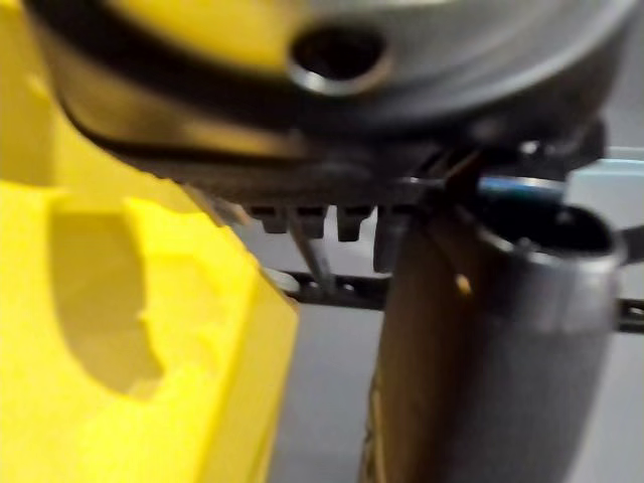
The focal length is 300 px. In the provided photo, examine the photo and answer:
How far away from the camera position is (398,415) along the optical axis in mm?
69

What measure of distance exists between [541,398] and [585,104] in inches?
1.84

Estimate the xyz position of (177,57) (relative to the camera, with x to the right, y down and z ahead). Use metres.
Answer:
(-0.022, -0.028, 0.042)

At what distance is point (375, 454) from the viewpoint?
0.082m

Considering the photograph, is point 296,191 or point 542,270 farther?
point 296,191

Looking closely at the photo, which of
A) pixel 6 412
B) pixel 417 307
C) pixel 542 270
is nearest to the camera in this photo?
pixel 542 270

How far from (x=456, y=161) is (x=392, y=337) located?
0.143ft

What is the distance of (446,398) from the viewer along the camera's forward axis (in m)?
0.054

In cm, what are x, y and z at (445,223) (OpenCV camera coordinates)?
(2.0, -0.6, 5.7)

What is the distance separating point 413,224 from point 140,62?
0.057m

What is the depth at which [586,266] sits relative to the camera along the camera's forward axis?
4.1 cm

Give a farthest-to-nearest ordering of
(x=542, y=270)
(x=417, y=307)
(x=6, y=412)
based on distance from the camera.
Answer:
1. (x=6, y=412)
2. (x=417, y=307)
3. (x=542, y=270)

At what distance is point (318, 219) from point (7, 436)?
13.3cm

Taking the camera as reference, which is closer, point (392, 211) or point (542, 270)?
point (542, 270)

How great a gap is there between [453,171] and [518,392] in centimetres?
3.9

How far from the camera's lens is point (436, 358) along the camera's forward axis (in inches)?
2.21

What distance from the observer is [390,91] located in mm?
44

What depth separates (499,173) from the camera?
52 mm

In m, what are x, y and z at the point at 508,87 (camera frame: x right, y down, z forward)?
(0.024, -0.024, 0.043)

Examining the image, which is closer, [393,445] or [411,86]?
[411,86]

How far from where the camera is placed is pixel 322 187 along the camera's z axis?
63 mm

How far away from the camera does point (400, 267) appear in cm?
7.7
